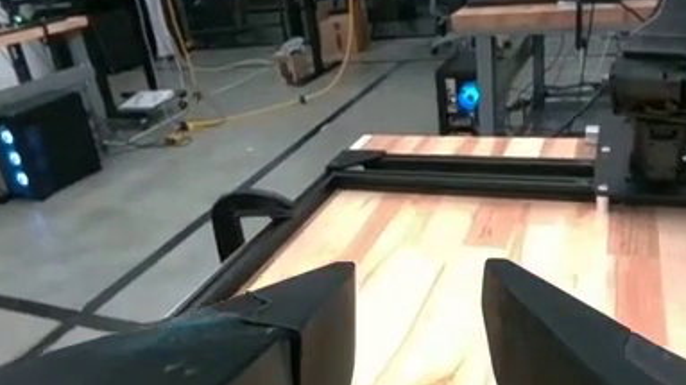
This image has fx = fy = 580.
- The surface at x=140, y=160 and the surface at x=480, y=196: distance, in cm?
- Approx. 330.8 cm.
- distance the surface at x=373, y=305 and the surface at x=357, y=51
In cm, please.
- Approx. 504.1 cm.
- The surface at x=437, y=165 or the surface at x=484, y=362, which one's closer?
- The surface at x=484, y=362.
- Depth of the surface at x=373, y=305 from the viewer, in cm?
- Approx. 49.9 cm.
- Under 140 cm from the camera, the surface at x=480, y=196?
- Yes.
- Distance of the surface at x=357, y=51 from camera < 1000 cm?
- Yes.
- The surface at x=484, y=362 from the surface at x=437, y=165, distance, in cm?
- Approx. 34.6 cm.
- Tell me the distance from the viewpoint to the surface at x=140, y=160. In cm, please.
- Approx. 364.3 cm.
